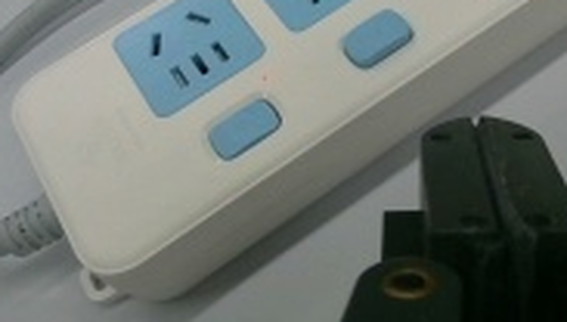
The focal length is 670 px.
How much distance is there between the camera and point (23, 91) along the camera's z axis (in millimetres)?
203

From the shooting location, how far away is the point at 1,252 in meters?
0.198

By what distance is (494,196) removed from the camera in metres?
0.087

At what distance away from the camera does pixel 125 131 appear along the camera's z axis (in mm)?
187

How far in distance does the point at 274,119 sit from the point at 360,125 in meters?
0.022

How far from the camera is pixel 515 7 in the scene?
172 millimetres

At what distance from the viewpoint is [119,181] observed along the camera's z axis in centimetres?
18.1

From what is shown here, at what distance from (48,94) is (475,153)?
0.135 m

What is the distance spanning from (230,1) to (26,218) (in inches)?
3.14

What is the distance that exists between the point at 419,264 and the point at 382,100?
102mm

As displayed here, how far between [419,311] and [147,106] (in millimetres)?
134

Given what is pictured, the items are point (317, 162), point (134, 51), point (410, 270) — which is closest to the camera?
point (410, 270)

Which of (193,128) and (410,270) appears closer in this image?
(410,270)

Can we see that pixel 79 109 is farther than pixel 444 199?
Yes

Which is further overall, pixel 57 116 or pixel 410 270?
pixel 57 116

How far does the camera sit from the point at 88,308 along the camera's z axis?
0.201 metres

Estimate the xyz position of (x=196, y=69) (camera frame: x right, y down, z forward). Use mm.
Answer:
(-22, -25, 190)

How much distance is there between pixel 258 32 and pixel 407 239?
11.4 centimetres

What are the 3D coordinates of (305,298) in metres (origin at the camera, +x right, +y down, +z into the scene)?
(0.007, 0.037, 0.185)

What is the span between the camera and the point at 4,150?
0.768ft

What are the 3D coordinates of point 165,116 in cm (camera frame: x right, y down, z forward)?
(-3.0, -1.2, 18.6)

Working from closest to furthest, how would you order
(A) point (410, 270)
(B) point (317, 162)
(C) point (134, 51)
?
(A) point (410, 270) < (B) point (317, 162) < (C) point (134, 51)

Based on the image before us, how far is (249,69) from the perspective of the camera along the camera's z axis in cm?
18.5
